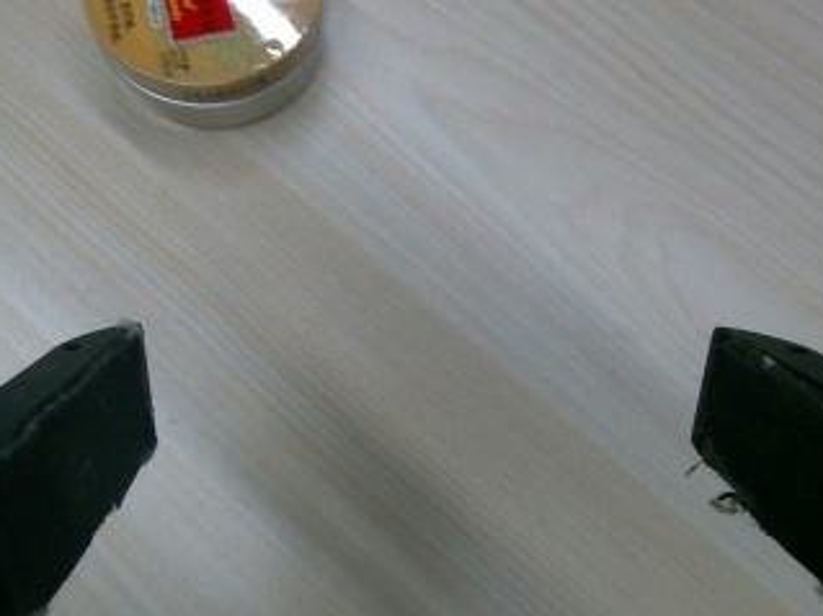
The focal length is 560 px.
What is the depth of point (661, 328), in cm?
17.3
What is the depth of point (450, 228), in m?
0.175
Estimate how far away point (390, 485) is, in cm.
15.9
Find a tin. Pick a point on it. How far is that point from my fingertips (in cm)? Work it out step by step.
Where the fingertips would meet: at (417, 352), depth ≈ 11.2 cm
Tin: at (205, 47), depth ≈ 15.6 cm
Ahead = object depth − fingertip depth = 15.6 − 11.2 = 4.4 cm
Right of the fingertips ≈ -5.6 cm
Down from the fingertips ≈ -8.2 cm
Straight-line distance = √(ahead² + right² + down²) = √(4.4² + (-5.6)² + (-8.2)²) = 10.9 cm
